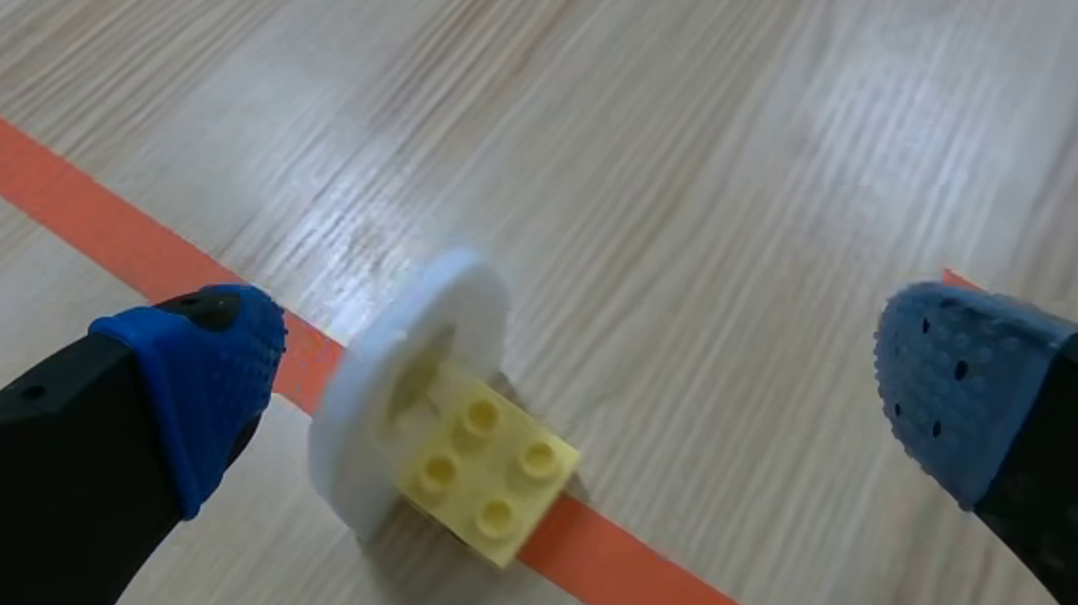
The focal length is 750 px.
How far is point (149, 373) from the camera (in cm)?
8.4
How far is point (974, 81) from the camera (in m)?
0.255
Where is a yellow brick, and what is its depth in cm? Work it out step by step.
Pixel: (487, 472)
Opposite edges: (426, 429), (544, 513)
Size in pixels = sqrt((544 - 426)^2 + (513 - 429)^2) = 145 px
Actual size ≈ 3.4 cm
Depth = focal length * actual size / size in pixels = 750 * 3.4 / 145 = 17.6 cm
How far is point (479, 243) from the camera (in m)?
0.228
